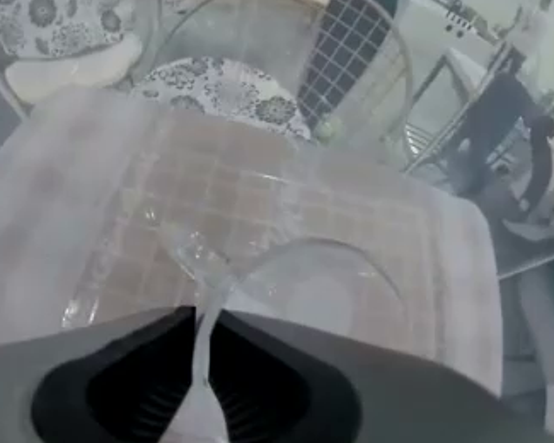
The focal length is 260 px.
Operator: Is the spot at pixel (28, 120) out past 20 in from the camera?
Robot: no
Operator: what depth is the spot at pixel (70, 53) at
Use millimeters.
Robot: 460 mm
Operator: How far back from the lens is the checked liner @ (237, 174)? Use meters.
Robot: 0.258 m
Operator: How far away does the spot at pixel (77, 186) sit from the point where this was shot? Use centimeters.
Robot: 19.5 cm
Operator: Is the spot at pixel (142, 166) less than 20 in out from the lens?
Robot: yes
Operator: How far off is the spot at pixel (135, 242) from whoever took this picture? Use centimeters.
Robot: 19.8 cm
